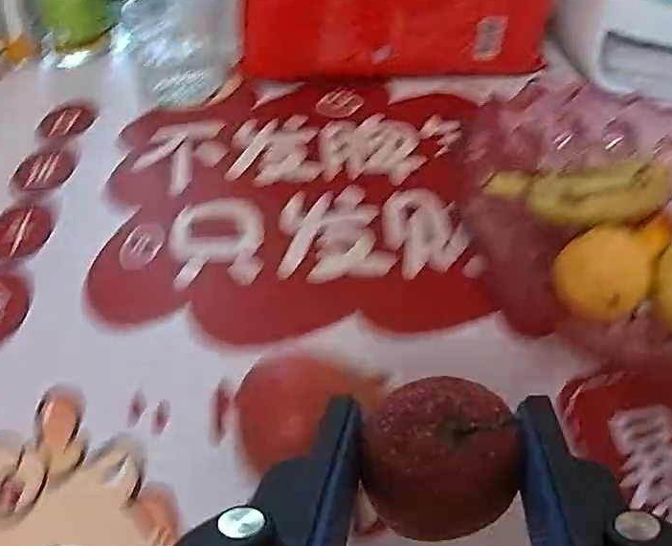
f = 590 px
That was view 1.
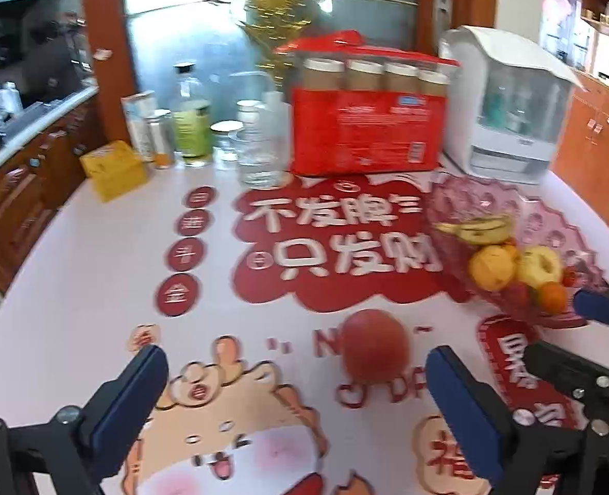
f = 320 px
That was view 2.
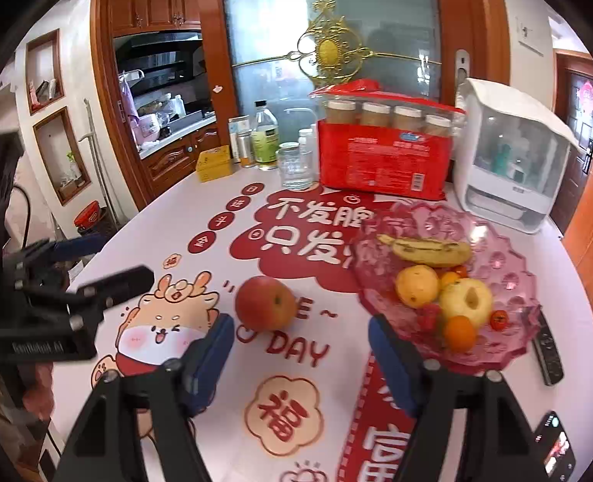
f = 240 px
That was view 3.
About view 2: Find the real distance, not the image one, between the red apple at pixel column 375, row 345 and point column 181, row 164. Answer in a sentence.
My estimate is 52 cm.
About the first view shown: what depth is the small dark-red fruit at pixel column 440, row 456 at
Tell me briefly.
10 cm.
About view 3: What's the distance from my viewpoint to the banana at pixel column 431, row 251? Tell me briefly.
Maybe 25 cm.
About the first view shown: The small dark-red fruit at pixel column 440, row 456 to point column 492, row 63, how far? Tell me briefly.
Best guess: 49 cm.
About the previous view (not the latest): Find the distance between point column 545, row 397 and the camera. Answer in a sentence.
Its depth is about 24 cm.
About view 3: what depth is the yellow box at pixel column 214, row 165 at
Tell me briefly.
63 cm, roughly.
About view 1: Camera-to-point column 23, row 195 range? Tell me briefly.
Estimated at 40 cm.
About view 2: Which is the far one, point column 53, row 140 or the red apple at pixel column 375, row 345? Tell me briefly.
point column 53, row 140
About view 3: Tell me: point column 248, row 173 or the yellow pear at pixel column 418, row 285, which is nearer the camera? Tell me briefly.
Should be the yellow pear at pixel column 418, row 285.
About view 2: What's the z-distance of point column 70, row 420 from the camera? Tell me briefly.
Roughly 6 cm from the viewpoint.
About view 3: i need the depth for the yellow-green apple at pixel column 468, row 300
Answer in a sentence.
The depth is 21 cm.
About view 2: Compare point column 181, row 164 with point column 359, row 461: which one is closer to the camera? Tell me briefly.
Point column 359, row 461.
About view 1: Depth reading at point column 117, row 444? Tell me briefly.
Estimated at 27 cm.
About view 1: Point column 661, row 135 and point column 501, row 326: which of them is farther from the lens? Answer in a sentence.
Point column 661, row 135 is the more distant one.
